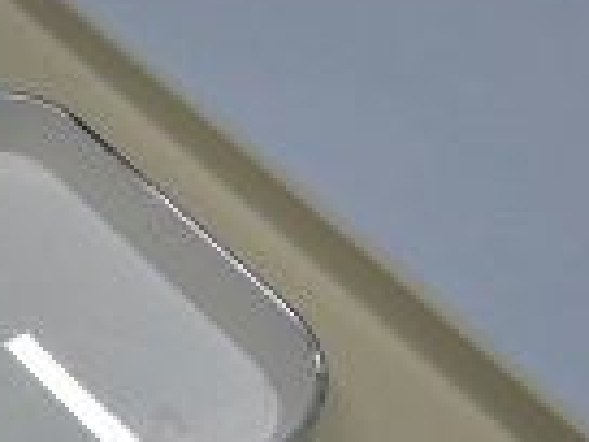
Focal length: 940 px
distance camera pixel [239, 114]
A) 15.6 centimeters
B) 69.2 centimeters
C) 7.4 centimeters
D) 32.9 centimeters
D
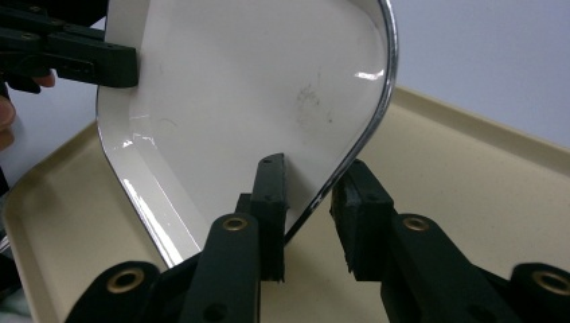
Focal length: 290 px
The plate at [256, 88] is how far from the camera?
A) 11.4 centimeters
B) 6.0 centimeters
A
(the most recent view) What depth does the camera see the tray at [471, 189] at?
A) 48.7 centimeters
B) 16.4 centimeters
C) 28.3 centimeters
B
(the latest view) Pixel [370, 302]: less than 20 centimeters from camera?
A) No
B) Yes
B
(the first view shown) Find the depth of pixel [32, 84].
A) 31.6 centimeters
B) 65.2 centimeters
A
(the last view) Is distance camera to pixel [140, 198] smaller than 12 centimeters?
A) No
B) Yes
A
